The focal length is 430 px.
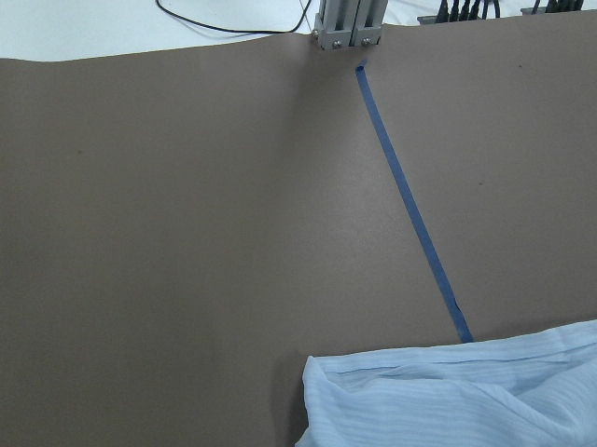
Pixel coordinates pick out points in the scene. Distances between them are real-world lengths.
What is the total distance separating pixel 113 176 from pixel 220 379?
0.647ft

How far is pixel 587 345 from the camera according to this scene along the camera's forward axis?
0.337 metres

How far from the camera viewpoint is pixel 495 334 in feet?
1.112

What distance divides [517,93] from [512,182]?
11.7 centimetres

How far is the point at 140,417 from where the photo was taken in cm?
29.2

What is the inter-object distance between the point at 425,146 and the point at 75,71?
35.0 cm

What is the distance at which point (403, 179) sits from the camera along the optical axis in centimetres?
39.9

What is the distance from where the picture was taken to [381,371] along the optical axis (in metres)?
0.316

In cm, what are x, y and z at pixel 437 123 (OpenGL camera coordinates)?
(13.9, 10.3, -43.3)

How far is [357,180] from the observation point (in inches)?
15.50

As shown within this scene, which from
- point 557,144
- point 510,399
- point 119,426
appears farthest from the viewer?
point 557,144

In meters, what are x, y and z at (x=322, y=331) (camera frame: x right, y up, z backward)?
(0.018, -0.080, -0.329)

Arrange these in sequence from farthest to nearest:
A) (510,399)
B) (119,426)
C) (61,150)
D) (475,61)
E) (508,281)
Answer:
1. (475,61)
2. (61,150)
3. (508,281)
4. (510,399)
5. (119,426)

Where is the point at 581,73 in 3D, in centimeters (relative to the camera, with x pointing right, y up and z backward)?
(31.6, 17.2, -48.3)

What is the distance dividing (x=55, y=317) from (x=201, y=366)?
115mm

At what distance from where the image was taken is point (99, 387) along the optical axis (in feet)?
0.980

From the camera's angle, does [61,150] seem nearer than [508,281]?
No

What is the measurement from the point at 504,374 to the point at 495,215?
14.0 centimetres

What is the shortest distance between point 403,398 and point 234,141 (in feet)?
0.852

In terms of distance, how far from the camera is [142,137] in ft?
1.302

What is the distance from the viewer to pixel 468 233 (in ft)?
1.242

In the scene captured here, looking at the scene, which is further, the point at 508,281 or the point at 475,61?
the point at 475,61
